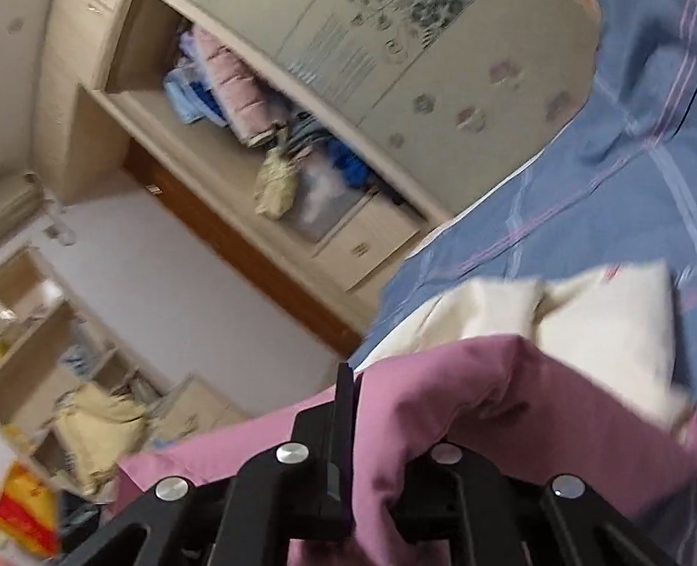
From the viewpoint of this photo, the point at (530, 61) is 0.81 metres away.
From the viewpoint of this photo, the point at (137, 120) is 1.31 metres away.
From the viewpoint of this photo, the point at (632, 220) is 0.39 metres away.
